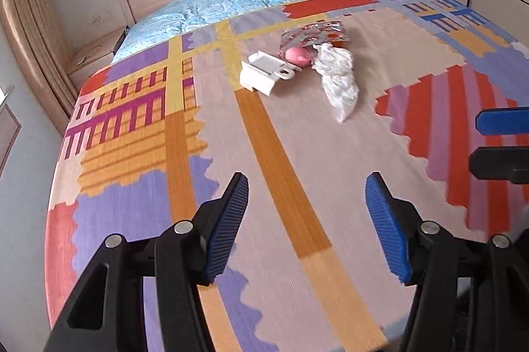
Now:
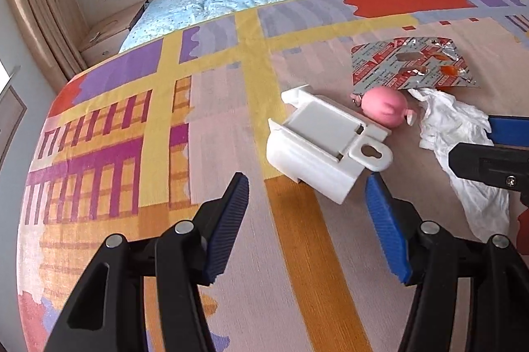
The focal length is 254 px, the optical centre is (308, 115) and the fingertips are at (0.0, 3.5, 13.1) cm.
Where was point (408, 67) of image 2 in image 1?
[309, 37]
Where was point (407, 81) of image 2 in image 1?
[307, 43]
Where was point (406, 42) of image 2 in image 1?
[311, 26]
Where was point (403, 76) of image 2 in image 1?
[305, 41]
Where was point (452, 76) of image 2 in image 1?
[334, 37]
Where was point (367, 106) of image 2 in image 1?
[287, 56]
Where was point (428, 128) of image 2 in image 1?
[315, 59]
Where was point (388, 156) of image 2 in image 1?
[292, 73]
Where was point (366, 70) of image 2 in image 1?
[287, 42]
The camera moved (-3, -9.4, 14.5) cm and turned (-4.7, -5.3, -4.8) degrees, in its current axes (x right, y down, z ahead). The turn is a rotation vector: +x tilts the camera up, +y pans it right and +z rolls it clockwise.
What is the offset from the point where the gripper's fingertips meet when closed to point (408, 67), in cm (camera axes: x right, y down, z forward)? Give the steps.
In image 1: (309, 37)
Lens distortion: too large to triangulate
Estimated depth ≈ 16.9 cm
Right of the camera ≈ 7.2 cm
Down from the camera ≈ -3.5 cm
Offset = (right, down, depth) − fingertips = (7.2, -3.5, 16.9) − (0.0, 3.5, 13.1) = (7.2, -7.0, 3.8) cm
Between the fingers? no
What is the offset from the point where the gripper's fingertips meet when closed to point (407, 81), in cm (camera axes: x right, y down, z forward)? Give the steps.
In image 1: (307, 43)
Lens distortion: too large to triangulate
Estimated depth ≈ 16.1 cm
Right of the camera ≈ 6.7 cm
Down from the camera ≈ -2.3 cm
Offset = (right, down, depth) − fingertips = (6.7, -2.3, 16.1) − (0.0, 3.5, 13.1) = (6.7, -5.8, 3.0) cm
Between the fingers? no
